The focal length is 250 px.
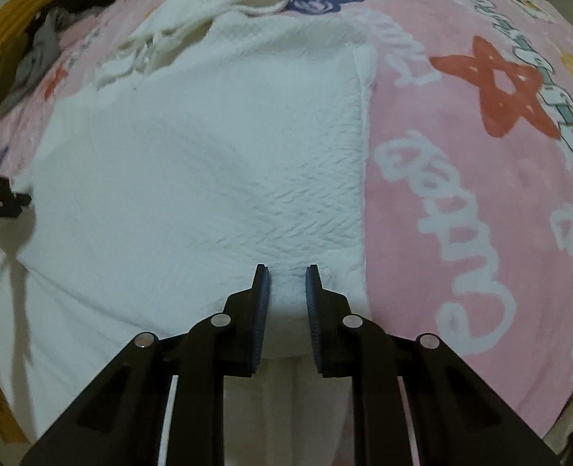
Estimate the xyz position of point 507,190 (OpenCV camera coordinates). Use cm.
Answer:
(14.9, -2.5, 12.3)

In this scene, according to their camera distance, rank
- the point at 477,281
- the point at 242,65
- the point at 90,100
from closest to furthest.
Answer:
the point at 477,281 < the point at 242,65 < the point at 90,100

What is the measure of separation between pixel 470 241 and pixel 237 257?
13.3 centimetres

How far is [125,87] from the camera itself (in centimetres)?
23.5

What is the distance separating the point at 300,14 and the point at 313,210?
260 mm

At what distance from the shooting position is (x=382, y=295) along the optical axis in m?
0.126

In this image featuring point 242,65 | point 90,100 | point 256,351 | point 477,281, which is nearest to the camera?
point 256,351

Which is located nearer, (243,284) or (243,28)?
(243,284)

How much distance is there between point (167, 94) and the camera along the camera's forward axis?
7.52 inches

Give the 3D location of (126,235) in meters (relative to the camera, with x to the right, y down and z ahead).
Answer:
(-0.111, 0.003, 0.152)

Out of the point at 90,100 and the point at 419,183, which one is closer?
the point at 419,183

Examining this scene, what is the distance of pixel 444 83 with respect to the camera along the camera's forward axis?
15.7 cm

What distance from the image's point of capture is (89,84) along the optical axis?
28.1cm

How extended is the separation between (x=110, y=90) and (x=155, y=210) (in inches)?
10.07

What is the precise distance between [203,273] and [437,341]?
4.56 inches

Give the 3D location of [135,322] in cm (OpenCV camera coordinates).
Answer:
(-9.4, 5.7, 13.2)

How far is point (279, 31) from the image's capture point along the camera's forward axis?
0.618 feet

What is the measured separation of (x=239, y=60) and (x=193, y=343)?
218mm

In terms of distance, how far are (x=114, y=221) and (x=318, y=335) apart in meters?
0.164

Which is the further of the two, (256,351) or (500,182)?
(500,182)

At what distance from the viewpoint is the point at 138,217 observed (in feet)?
0.506

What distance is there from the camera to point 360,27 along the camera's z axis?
19.4 centimetres

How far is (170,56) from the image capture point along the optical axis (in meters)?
0.221
